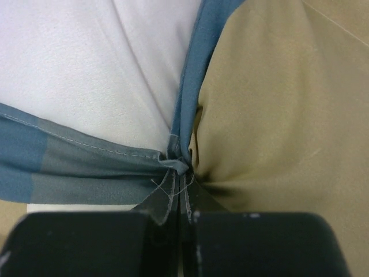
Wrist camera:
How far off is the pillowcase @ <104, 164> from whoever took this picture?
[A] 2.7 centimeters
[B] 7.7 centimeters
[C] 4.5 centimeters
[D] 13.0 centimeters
D
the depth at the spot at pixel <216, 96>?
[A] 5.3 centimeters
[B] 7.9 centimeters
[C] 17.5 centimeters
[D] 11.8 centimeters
D
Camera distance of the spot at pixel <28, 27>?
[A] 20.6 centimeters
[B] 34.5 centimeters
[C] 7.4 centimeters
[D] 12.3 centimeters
D
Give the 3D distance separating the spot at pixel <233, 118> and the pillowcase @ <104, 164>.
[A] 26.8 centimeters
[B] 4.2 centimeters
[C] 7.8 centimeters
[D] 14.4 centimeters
C
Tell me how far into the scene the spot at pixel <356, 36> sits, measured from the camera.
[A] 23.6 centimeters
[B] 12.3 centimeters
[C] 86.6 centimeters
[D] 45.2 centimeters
B
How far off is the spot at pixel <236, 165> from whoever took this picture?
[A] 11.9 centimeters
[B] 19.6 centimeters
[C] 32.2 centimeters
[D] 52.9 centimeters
A
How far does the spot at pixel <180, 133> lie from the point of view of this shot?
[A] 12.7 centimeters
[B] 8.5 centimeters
A
